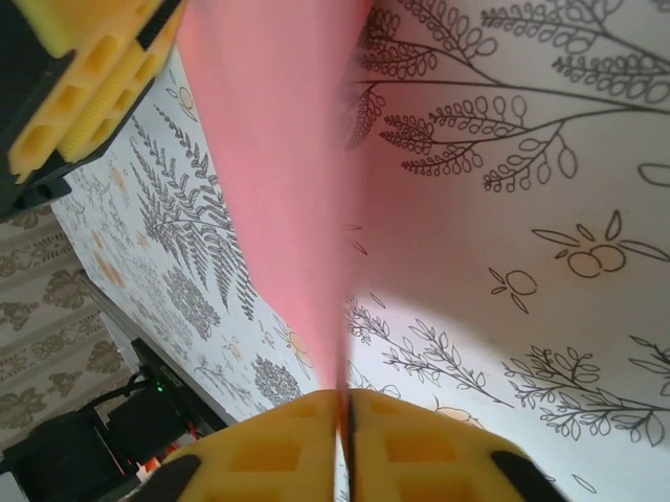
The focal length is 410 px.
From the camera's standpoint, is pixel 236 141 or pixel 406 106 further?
pixel 236 141

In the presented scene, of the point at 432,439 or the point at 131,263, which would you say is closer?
the point at 432,439

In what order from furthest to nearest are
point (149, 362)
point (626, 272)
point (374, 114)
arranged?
point (149, 362) → point (374, 114) → point (626, 272)

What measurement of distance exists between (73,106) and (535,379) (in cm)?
12.2

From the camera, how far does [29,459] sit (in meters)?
0.328

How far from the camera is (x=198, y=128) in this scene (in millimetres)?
142

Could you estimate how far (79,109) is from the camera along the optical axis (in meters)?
0.098

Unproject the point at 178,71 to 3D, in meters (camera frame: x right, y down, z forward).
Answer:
(-0.053, -0.059, 0.134)

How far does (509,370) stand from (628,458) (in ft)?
0.087

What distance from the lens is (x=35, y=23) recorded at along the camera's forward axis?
0.237ft

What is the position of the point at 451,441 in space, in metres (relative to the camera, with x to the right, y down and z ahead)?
(0.018, 0.031, 0.066)

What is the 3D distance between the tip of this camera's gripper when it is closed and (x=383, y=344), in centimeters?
3.3

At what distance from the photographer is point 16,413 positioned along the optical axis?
1.994ft

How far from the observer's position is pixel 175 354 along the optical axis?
1.198ft

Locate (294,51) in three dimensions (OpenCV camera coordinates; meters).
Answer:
(-0.010, -0.045, 0.091)

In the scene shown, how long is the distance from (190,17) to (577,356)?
12.8cm

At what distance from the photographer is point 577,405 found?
84mm

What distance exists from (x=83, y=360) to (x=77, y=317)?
7.8 cm

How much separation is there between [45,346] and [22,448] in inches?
13.24

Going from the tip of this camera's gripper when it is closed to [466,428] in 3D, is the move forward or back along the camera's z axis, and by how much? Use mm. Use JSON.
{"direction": "back", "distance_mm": 24}

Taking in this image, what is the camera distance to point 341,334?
13.6 cm

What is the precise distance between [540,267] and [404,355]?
5.4 centimetres

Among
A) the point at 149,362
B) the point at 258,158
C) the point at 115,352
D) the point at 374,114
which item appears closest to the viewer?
the point at 374,114

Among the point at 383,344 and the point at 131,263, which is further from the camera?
the point at 131,263

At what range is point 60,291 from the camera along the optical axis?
60.8 centimetres

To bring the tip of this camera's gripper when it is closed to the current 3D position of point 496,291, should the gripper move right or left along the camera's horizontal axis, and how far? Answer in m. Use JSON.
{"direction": "right", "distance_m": 0.032}

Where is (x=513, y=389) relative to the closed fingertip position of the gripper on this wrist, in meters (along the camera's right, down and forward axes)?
(0.040, -0.003, 0.001)
